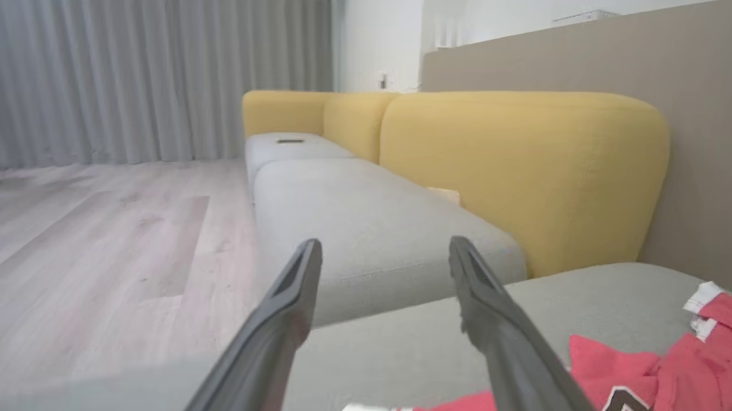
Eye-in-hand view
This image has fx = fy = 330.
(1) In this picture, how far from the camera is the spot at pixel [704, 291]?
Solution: Close to 38.5 cm.
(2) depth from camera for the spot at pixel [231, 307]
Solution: About 105.1 cm.
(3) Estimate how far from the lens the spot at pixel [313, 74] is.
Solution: Somewhere near 354.9 cm.
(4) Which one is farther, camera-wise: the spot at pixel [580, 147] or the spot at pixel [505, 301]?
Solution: That's the spot at pixel [580, 147].
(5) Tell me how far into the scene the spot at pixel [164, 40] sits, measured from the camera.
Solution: Roughly 303.6 cm from the viewpoint.
